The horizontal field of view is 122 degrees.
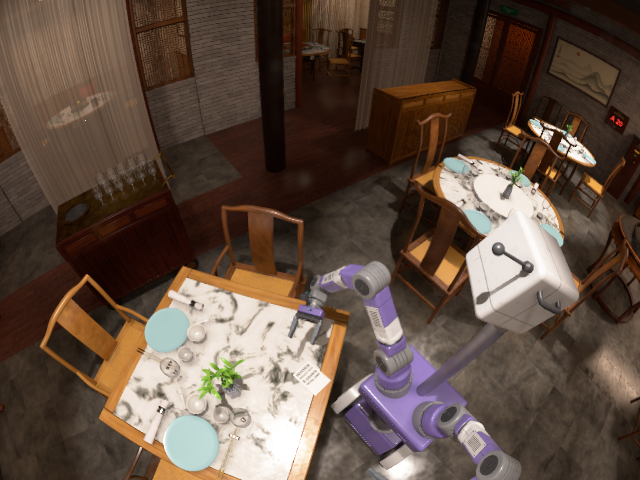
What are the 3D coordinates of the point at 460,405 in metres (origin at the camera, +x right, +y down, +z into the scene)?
(0.474, 0.558, 0.827)

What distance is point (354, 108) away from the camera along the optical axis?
504.8 centimetres

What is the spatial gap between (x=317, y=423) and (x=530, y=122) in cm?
503.3

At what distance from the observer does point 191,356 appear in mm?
1243

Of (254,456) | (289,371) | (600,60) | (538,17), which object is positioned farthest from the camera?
(538,17)

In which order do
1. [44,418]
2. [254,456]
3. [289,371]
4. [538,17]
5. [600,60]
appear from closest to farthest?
1. [254,456]
2. [289,371]
3. [44,418]
4. [600,60]
5. [538,17]

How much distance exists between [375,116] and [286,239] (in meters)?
1.974

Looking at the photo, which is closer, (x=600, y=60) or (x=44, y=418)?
(x=44, y=418)

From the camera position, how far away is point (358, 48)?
7.248 m

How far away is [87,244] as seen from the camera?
162.7 cm

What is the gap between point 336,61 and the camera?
233.72 inches

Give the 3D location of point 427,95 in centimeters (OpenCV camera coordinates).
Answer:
(133.6, -179.6, 326.7)

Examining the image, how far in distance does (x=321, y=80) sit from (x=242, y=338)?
6324 millimetres

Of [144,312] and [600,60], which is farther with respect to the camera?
[600,60]

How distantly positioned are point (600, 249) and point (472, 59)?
4.088 meters

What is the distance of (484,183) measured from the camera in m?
2.295

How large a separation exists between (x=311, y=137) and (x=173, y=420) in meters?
3.932

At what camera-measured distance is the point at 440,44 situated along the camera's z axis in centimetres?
599.7

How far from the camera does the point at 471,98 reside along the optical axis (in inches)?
156.54

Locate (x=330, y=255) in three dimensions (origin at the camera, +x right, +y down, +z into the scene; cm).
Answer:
(9.5, 14.0, 271.1)

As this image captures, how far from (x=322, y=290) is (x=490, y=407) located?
1.763 metres

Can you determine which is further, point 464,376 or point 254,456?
point 464,376

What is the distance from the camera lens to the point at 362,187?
3.419 m
